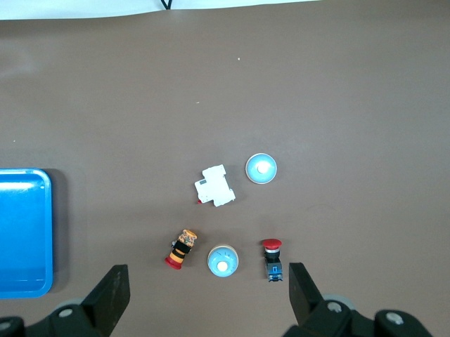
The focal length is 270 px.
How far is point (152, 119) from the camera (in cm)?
57.9
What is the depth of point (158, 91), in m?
0.580
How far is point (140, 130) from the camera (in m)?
0.579
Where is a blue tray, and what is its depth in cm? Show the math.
Location: (25, 187)
Edge pixels: (26, 168), (26, 297)
Apparent size = 297 − 168 = 129 px
Real size ≈ 26.1 cm
Depth = focal length × real size ÷ apparent size = 270 × 26.1 ÷ 129 = 54.6 cm
